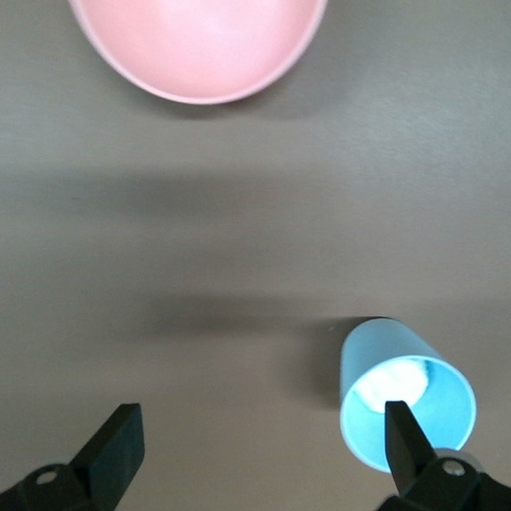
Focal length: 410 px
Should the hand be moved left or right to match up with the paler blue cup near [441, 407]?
right
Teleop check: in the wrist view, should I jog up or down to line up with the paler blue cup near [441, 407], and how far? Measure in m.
0.049 m down
